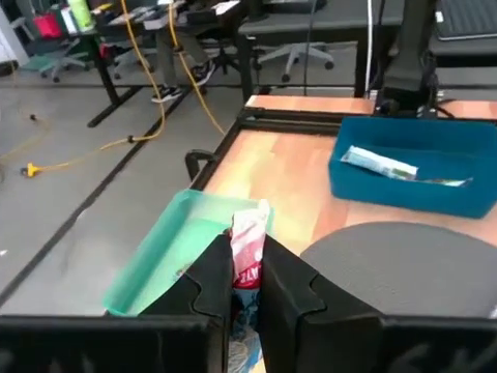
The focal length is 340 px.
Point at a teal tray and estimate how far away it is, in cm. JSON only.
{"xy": [195, 218], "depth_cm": 65.8}
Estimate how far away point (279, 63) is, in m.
3.395
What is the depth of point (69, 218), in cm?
220.5
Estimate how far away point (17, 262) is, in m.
2.001
